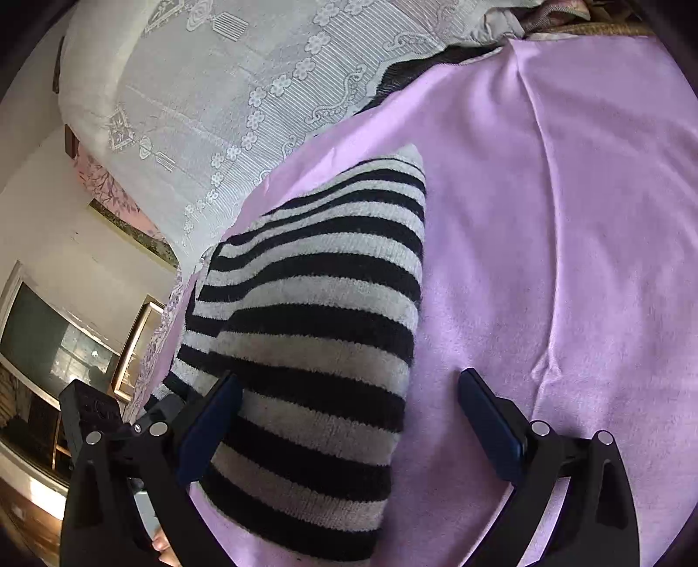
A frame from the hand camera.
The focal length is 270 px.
**Question:** From the camera, how far is pixel (168, 154), in cm? Answer in JSON.
**Answer:** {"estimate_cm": 53.7}

**Question:** Pixel (179, 124) and pixel (574, 285): which one is nearer to the camera? Answer in JSON.
**Answer:** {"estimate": "pixel (574, 285)"}

**Question:** What depth does the camera see pixel (399, 493) at, in cm? Answer in JSON.
**Answer:** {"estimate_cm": 8.5}

**Question:** Given 16 cm, is pixel (215, 396) nearer the camera than that? Answer in JSON.
**Answer:** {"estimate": true}

**Question:** How far is it from pixel (215, 396) over to pixel (484, 113), in cm? Answer in JSON.
**Answer:** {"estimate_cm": 28.1}

